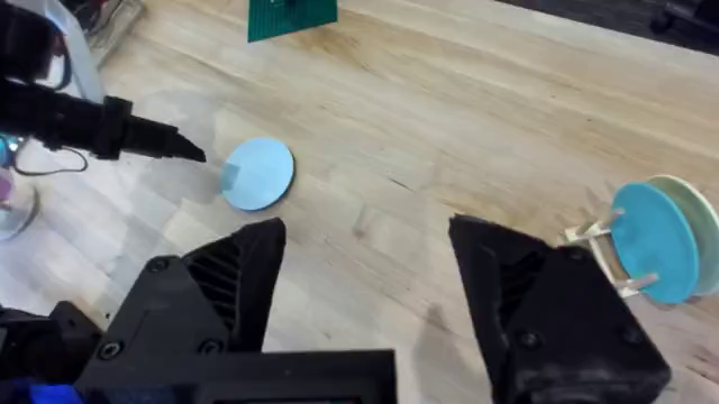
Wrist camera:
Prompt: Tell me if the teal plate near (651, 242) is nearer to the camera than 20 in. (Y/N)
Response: Y.

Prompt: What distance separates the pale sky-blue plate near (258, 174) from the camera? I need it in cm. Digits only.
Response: 59.9

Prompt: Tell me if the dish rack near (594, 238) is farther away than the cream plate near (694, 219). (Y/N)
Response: Y.

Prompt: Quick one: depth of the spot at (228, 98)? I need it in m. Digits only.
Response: 0.671

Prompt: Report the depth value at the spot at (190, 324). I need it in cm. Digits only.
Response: 11.7

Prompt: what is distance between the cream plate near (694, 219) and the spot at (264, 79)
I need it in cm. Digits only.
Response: 58.3

